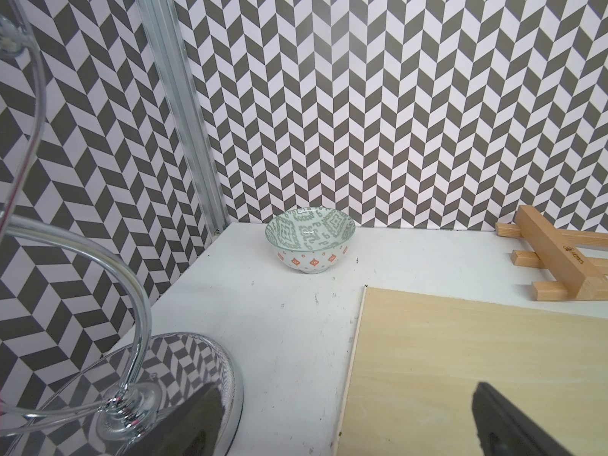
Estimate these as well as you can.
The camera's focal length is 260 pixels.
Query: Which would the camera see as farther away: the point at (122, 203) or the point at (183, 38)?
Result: point at (183, 38)
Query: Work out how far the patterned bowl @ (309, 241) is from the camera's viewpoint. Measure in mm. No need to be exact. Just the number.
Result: 394
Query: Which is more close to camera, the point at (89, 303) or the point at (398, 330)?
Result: point at (398, 330)
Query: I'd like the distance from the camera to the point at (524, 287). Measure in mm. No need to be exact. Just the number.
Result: 299
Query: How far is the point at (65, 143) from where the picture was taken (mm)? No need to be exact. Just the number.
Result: 281
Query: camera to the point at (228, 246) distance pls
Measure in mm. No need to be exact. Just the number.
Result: 420
